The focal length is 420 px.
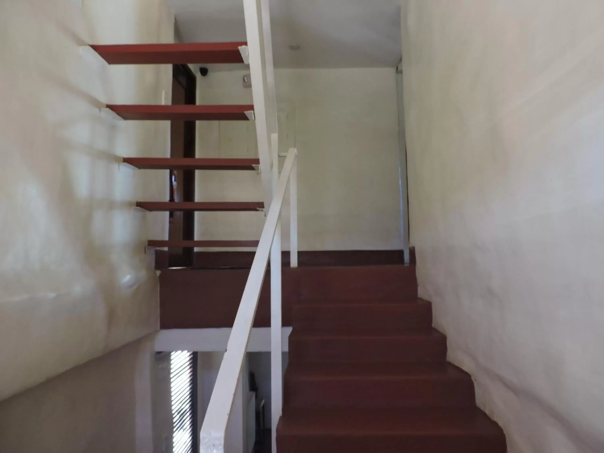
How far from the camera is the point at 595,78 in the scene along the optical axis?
101cm

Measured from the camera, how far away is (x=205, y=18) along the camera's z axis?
11.1 feet

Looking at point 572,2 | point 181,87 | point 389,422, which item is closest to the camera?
point 572,2

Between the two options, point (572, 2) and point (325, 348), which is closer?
point (572, 2)

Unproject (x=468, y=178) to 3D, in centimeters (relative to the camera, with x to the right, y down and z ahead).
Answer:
(73, -21, 184)

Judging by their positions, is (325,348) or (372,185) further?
(372,185)

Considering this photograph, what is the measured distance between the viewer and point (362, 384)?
1943 millimetres

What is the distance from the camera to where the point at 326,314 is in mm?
2414

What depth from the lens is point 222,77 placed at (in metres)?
4.34

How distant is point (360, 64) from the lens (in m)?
4.25

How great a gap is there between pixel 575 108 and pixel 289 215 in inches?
115

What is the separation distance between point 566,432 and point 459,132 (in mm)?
1253

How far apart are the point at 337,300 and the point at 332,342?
1.50 ft

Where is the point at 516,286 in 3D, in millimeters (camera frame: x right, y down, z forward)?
(737, 205, 1446)

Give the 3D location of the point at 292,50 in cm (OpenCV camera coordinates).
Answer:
(-9, -165, 396)

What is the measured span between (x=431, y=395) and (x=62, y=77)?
6.80 ft

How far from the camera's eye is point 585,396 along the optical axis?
1109mm

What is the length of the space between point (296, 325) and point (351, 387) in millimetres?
540

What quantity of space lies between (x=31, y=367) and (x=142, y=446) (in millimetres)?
1465

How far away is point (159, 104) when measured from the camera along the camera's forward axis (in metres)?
2.36

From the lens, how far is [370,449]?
1.66 meters

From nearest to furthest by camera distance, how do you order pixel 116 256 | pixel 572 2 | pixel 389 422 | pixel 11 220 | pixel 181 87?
pixel 572 2
pixel 11 220
pixel 389 422
pixel 116 256
pixel 181 87
